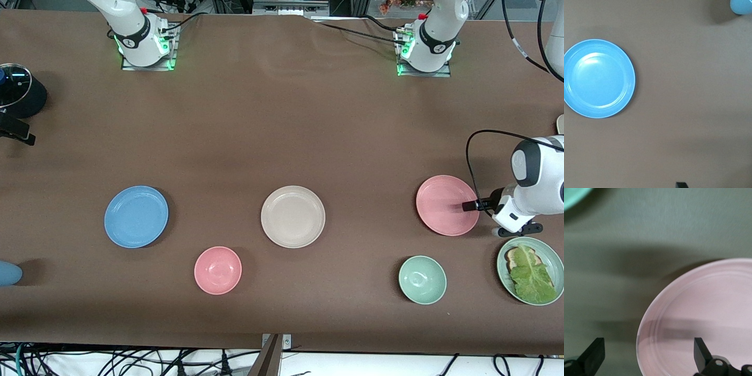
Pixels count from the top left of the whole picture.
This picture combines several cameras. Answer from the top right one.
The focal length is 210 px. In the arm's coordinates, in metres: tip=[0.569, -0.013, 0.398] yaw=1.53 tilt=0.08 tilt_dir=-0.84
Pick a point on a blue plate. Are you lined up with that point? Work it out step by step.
Blue plate: pixel (596, 79)
Where the gripper would land: (633, 108)
Error right in the image: about -0.096 m
Error up in the image: about 0.079 m
Image right, in the arm's axes = (cos(yaw), sin(yaw)) = (cos(1.53), sin(1.53)) = (0.041, 0.999)
Image up, in the arm's axes = (-sin(yaw), cos(yaw)) = (-0.999, 0.041)
Move = error right * image right + error up * image up = -0.096 * (0.041, 0.999) + 0.079 * (-0.999, 0.041) = (-0.083, -0.093) m
Target = tip + move = (0.569, -0.013) + (-0.083, -0.093) = (0.486, -0.106) m
Distance to move = sqrt((-0.083)^2 + (-0.093)^2) = 0.125 m
Lined up (within 0.02 m)? 0.125 >= 0.02, so no
